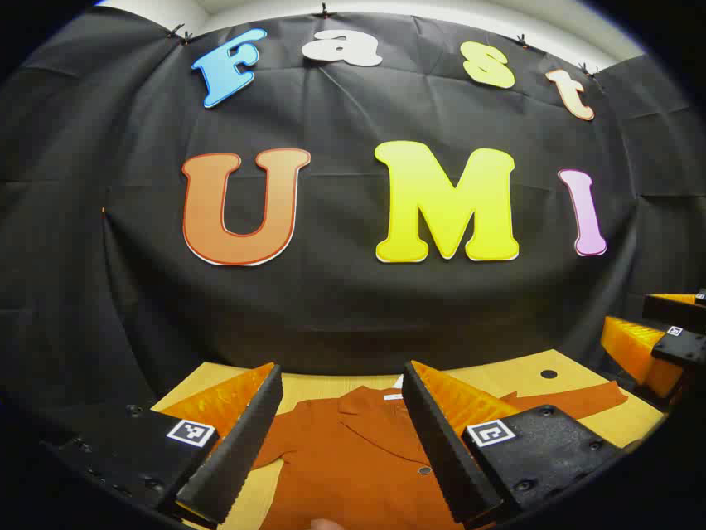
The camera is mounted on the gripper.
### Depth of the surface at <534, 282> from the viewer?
It's roughly 0.552 m from the lens.

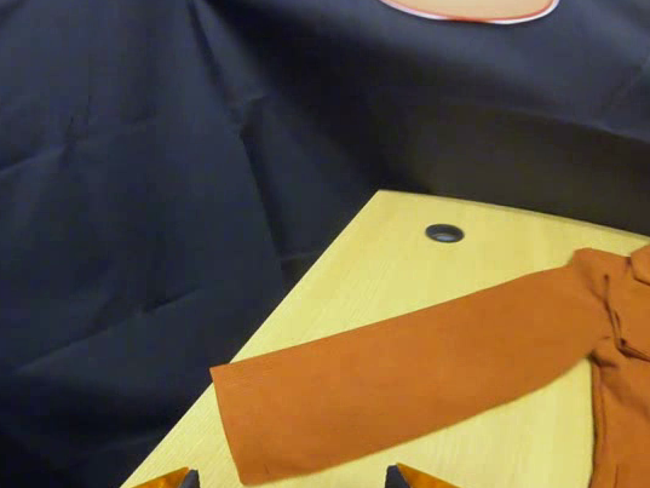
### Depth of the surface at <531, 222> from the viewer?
It's roughly 0.522 m from the lens.

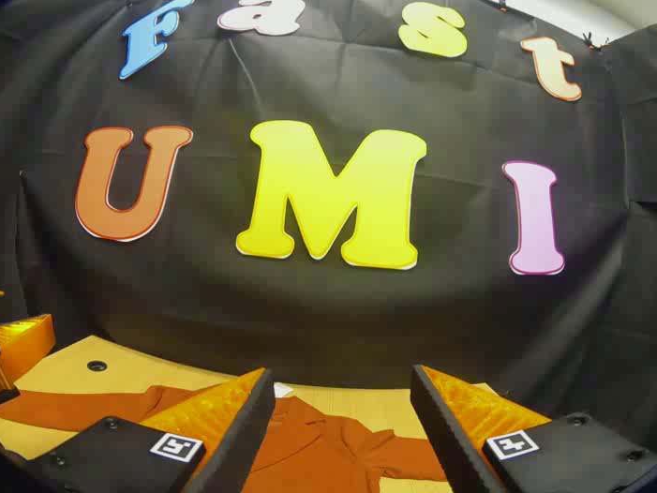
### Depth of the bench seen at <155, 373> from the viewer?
It's roughly 0.563 m from the lens.

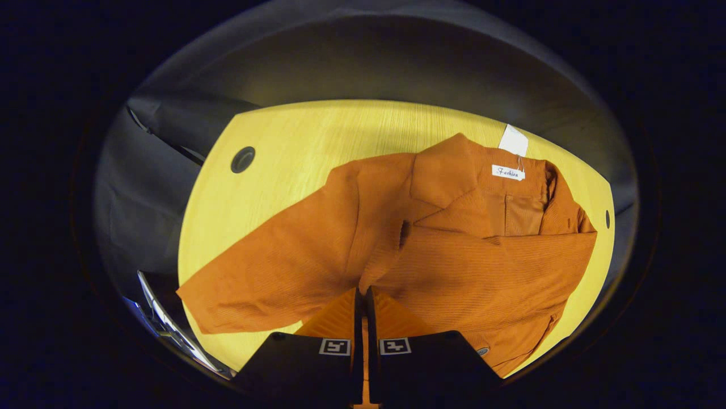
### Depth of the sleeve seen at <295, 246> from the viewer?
It's roughly 0.183 m from the lens.

